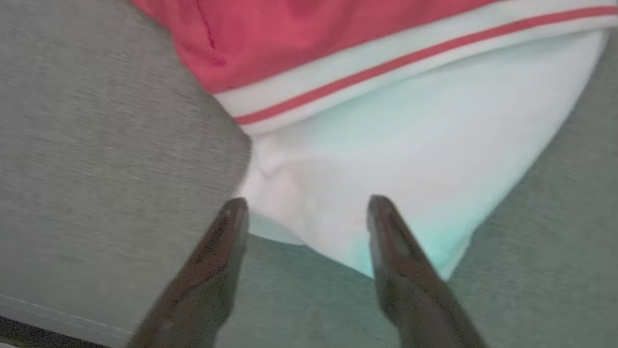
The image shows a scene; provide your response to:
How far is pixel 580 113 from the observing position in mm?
181

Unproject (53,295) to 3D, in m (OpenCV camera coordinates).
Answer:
(-0.123, 0.058, 0.180)

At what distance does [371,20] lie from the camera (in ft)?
0.54

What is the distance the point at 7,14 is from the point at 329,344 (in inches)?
8.20

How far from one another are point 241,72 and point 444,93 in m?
0.09

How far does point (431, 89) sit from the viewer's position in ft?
0.57

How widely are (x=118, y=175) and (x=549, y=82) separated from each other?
195 mm

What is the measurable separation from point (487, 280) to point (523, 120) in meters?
0.07

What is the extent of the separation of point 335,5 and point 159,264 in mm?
139

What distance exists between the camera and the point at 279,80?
6.30 inches

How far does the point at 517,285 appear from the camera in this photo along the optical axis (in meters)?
0.18

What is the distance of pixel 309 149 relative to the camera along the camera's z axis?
166 millimetres

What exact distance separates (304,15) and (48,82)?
4.55 inches

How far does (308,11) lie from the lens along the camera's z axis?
161mm

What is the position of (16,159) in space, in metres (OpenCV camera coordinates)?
(-0.132, -0.007, 0.170)

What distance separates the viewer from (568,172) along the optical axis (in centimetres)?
18.1

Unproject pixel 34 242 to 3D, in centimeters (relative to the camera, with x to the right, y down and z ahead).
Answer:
(-12.8, 3.2, 17.6)

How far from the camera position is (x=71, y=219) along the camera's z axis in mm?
175
